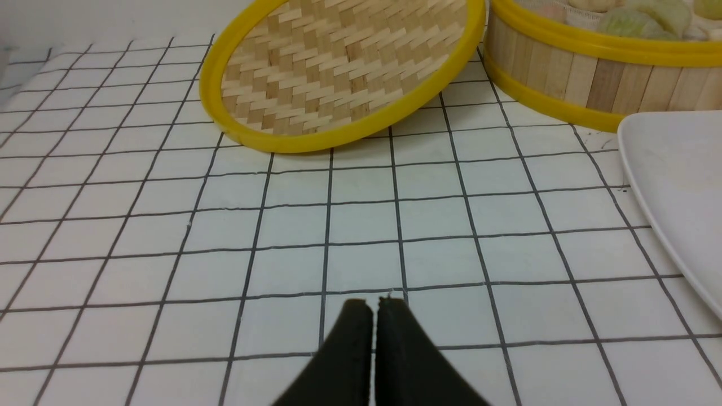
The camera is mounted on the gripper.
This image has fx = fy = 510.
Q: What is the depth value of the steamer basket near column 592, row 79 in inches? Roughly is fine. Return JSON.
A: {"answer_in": 15}
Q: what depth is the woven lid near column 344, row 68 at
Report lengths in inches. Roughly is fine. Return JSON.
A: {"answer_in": 18}
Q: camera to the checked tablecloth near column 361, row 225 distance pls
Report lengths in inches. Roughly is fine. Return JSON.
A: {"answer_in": 13}
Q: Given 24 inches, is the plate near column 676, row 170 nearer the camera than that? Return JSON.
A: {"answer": true}
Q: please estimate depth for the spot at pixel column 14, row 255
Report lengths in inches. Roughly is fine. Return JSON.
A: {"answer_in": 13}
